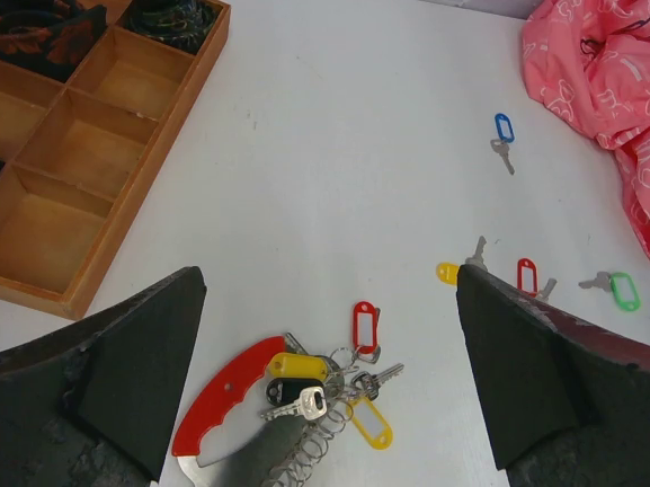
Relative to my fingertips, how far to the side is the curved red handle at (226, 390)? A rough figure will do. Roughly 3 inches to the left for the curved red handle at (226, 390).
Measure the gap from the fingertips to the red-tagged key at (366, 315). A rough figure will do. 11 inches in a straight line.
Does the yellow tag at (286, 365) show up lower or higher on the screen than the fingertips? The yellow tag at (286, 365) is lower in the picture.
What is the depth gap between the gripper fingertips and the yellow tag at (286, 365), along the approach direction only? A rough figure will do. About 2 inches.
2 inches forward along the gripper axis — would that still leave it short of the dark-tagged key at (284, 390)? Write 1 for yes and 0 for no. 0
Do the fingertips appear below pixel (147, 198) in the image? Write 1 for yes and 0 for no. 1.
